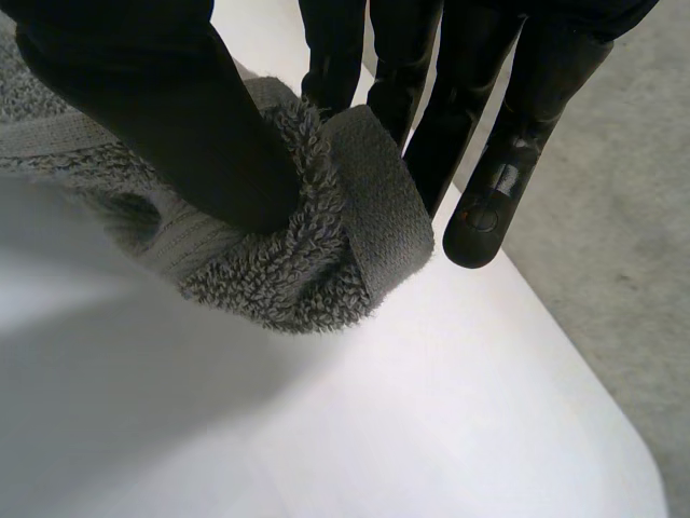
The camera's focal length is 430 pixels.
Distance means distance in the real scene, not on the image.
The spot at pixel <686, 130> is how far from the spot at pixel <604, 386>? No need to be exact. approximately 36 centimeters
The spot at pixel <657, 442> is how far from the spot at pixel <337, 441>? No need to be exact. approximately 61 centimeters
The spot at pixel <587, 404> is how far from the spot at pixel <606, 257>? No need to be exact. approximately 20 centimeters
